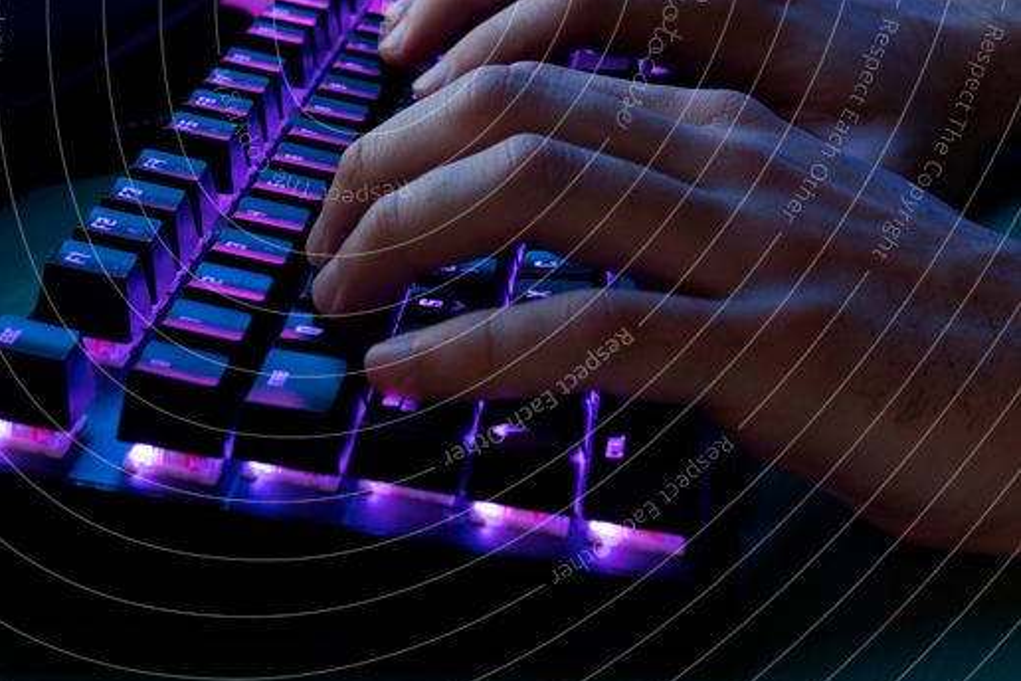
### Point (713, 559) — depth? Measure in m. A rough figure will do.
0.35 m

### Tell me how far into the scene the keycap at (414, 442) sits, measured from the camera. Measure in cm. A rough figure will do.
36 cm

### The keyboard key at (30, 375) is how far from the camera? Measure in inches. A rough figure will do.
14 in

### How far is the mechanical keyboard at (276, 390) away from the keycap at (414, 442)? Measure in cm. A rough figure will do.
2 cm

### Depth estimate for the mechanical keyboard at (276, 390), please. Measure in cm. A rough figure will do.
36 cm

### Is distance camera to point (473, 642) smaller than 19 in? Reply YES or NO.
YES

